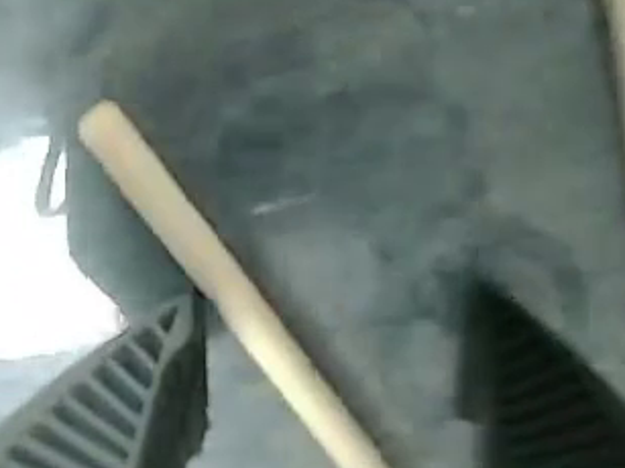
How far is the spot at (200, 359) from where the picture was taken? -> 11.8 cm
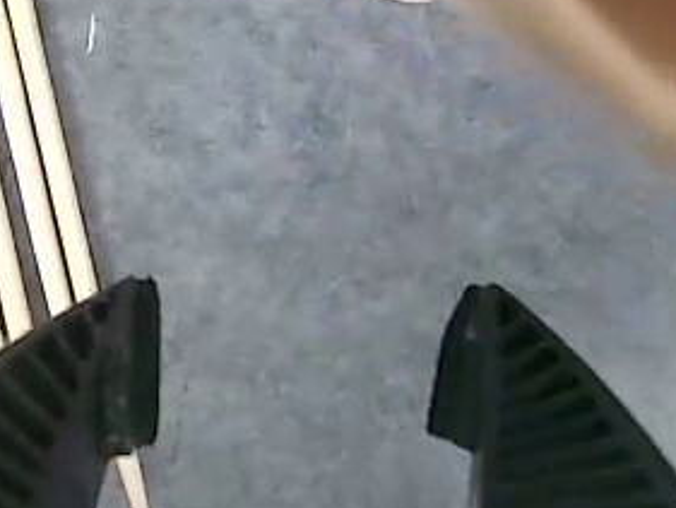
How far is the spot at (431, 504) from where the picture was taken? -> 28.8 cm
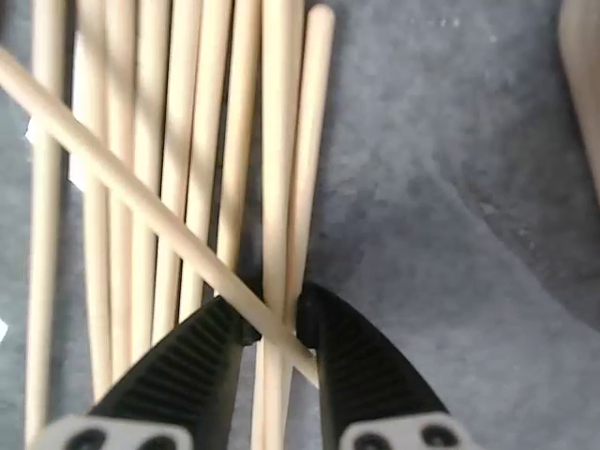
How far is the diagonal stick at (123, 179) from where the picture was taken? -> 9.3 cm
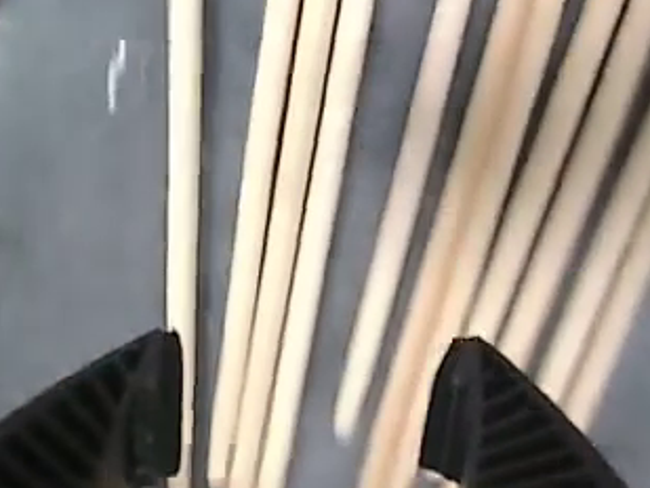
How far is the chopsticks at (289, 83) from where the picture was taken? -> 17.0 cm
